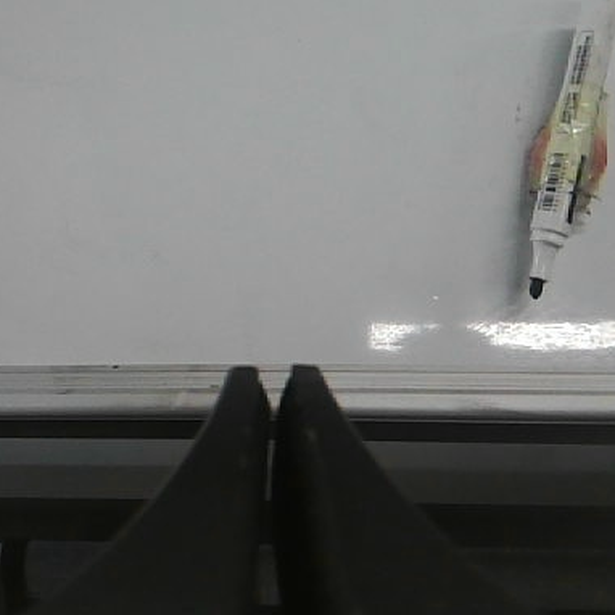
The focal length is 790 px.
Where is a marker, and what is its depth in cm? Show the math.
Pixel: (570, 148)
Endpoints: (547, 125), (606, 145)
Apparent span = √((606 - 547)² + (145 - 125)²) = 62 px
Actual span ≈ 2.4 cm
Distance = focal length × actual span / apparent span = 790 × 2.4 / 62 = 30.6 cm
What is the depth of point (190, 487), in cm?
8.1
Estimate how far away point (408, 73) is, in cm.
34.9
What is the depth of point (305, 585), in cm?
7.4
